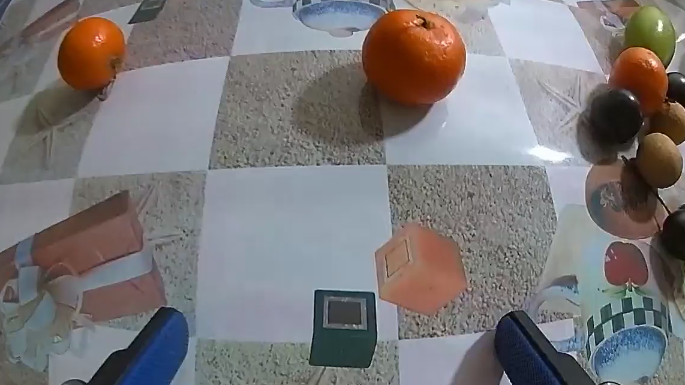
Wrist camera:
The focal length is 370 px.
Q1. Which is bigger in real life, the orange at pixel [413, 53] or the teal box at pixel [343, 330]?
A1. the orange

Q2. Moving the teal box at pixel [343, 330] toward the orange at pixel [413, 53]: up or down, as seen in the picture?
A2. up

